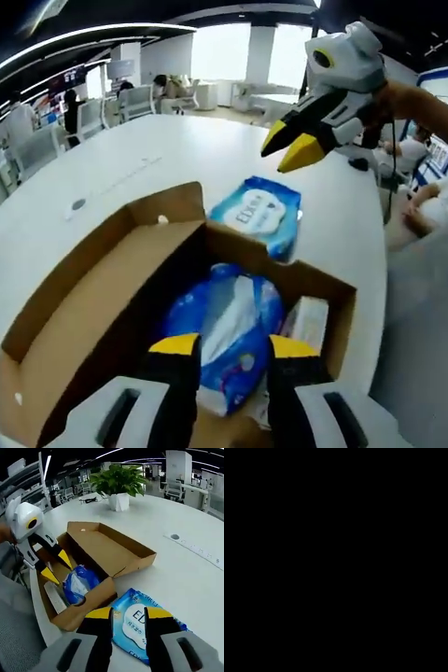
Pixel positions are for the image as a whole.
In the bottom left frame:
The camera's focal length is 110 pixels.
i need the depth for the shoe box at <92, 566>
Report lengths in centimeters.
It's about 27.7 centimeters away.

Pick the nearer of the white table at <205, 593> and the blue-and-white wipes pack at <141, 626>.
The blue-and-white wipes pack, I think.

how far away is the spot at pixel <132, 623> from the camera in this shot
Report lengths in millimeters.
About 184 millimeters.

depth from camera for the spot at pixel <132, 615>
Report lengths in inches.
Estimated at 7.7 inches.

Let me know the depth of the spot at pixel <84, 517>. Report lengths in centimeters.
Approximately 71.2 centimeters.

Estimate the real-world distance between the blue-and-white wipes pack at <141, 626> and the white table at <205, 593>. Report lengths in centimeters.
It comes to 21.0 centimeters.

